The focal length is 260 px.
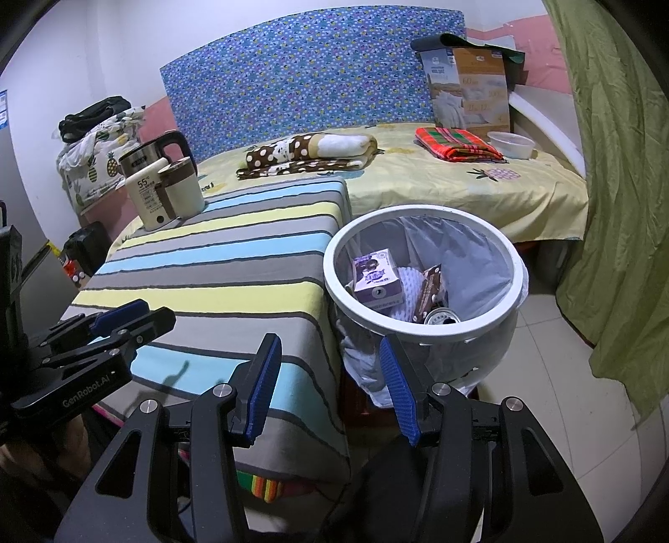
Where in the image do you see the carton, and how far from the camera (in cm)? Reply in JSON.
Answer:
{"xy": [376, 280], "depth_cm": 27.5}

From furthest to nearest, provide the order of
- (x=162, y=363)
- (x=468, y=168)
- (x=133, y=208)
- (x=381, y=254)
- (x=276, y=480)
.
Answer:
(x=133, y=208), (x=468, y=168), (x=381, y=254), (x=162, y=363), (x=276, y=480)

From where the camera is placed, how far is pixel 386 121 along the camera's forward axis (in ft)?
4.31

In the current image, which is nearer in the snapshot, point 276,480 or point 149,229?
point 276,480

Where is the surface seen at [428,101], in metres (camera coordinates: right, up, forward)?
(0.607, 1.054, 1.188)

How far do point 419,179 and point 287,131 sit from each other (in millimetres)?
1088

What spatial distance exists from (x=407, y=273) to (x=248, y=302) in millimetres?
194

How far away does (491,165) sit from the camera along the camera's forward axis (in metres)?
0.69

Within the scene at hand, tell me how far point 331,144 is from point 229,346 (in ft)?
2.46

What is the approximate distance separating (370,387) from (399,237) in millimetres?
232

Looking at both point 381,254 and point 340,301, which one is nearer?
point 340,301

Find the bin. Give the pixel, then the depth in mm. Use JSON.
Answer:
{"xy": [422, 330], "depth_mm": 202}

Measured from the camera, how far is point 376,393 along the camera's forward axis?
0.892ft

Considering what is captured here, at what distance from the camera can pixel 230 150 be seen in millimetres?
1446

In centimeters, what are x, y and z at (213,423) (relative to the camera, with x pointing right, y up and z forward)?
(-3.3, -4.2, 6.0)

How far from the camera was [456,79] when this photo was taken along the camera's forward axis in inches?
30.81

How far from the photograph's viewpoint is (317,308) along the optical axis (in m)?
0.27

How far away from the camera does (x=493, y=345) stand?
22.3cm

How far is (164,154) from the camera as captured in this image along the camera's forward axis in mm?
502
